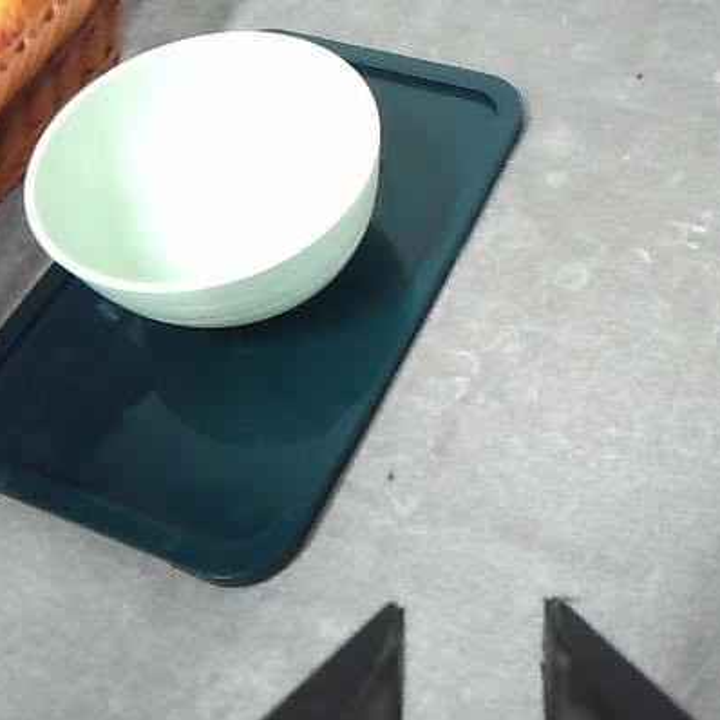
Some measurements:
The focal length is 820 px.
Could you work out the distance between the tray at (x=192, y=444) and the bowl at (x=199, y=185)? Use millimeters. -> It comes to 121mm.
Could you tell me the width of the bowl at (x=199, y=185)? Use millimeters. -> Around 131mm, I'd say.
Please report the distance between the lens and the bowl at (x=199, y=185). Use millimeters. -> I'd say 357mm.
